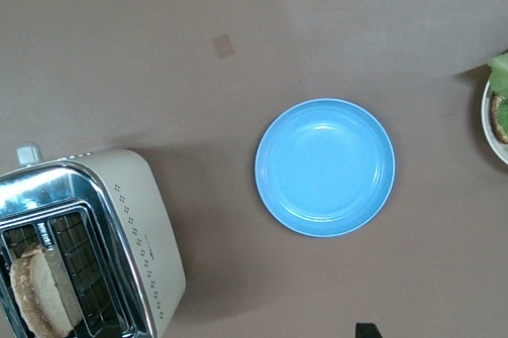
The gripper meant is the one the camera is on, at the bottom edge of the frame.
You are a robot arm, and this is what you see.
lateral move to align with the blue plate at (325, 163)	Right: 9 cm.
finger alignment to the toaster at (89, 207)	Left: 17 cm; up: 2 cm.
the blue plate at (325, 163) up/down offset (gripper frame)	Up: 6 cm.
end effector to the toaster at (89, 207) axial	24 cm.
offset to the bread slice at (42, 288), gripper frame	Left: 21 cm; down: 6 cm; forward: 22 cm.
